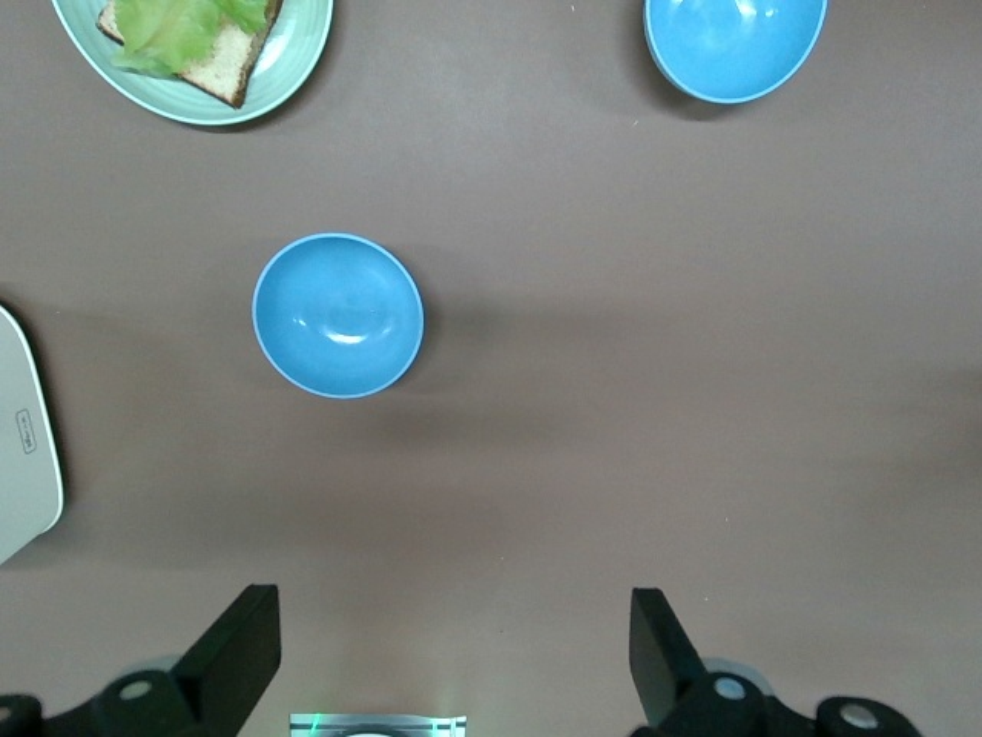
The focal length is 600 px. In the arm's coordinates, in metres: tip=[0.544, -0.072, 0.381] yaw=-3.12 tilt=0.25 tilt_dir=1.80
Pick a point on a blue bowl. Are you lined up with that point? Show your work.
Blue bowl: pixel (335, 303)
Spot straight below the gripper: (459, 305)
Offset right in the image ≈ -0.105 m
Offset up in the image ≈ 0.009 m
Image right, in the arm's axes = (cos(yaw), sin(yaw)) = (cos(-3.12), sin(-3.12)) = (-1.000, -0.022)
Image up, in the arm's axes = (-sin(yaw), cos(yaw)) = (0.022, -1.000)
Move = offset right * image right + offset up * image up = -0.105 * (-1.000, -0.022) + 0.009 * (0.022, -1.000) = (0.105, -0.007) m
Target = tip + move = (0.544, -0.072) + (0.105, -0.007) = (0.649, -0.079) m
Length of the move = sqrt(0.105^2 + (-0.007)^2) = 0.105 m
Lined up (within 0.02 m)? 0.105 >= 0.02, so no
